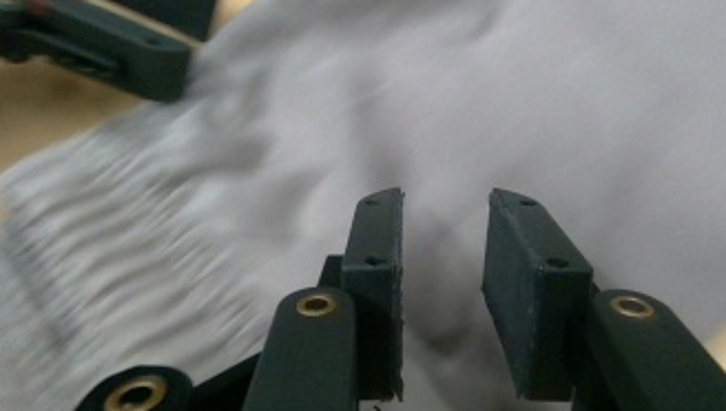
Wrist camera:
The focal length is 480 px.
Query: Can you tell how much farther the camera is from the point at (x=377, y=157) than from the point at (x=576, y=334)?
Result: Around 3.8 inches deeper.
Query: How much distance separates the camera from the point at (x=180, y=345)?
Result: Roughly 5.7 inches from the viewpoint.
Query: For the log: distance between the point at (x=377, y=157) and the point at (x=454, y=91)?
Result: 1.5 inches or so.
